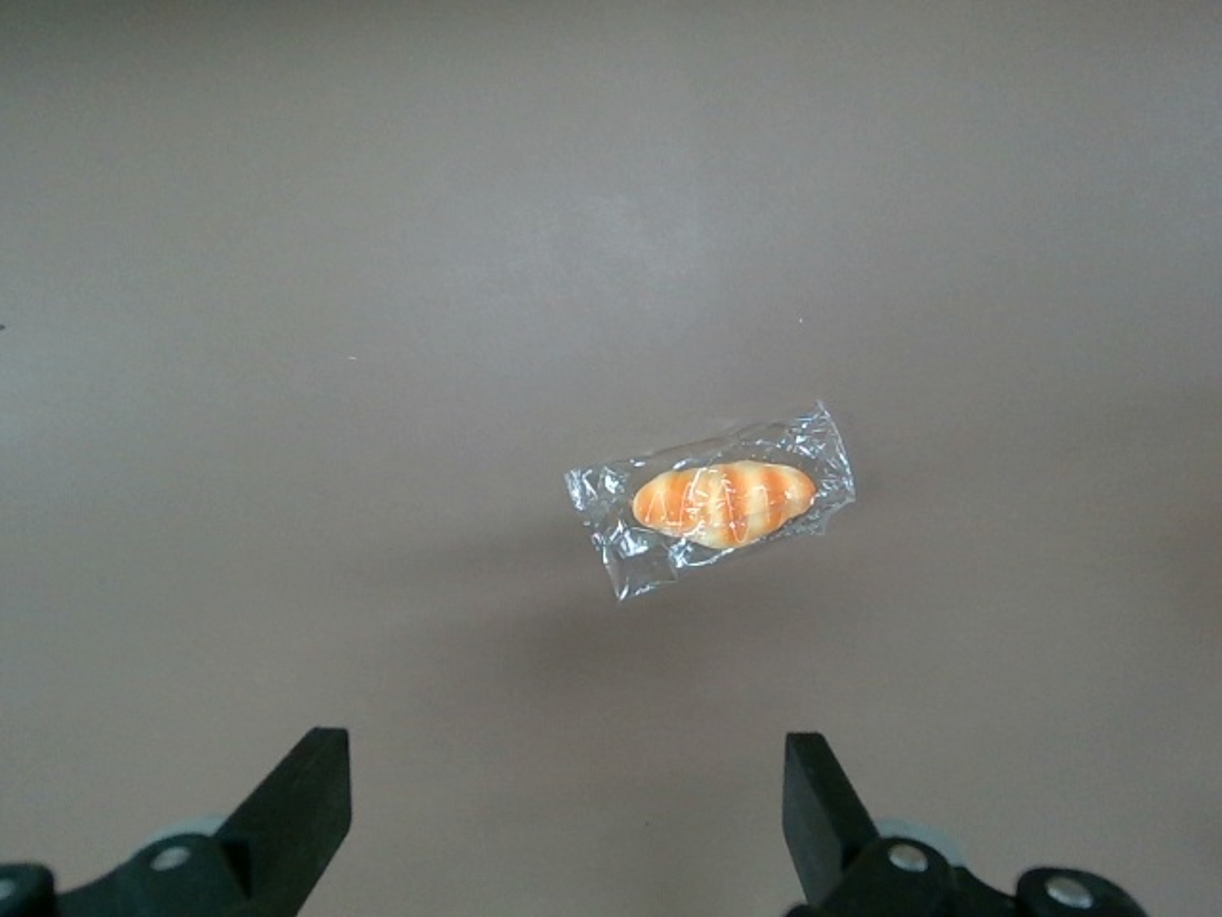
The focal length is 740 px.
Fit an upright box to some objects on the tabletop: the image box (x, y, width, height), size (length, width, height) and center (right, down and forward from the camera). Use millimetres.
plastic wrapped bread: [567, 403, 288, 197]; [206, 103, 34]; [81, 35, 554] mm

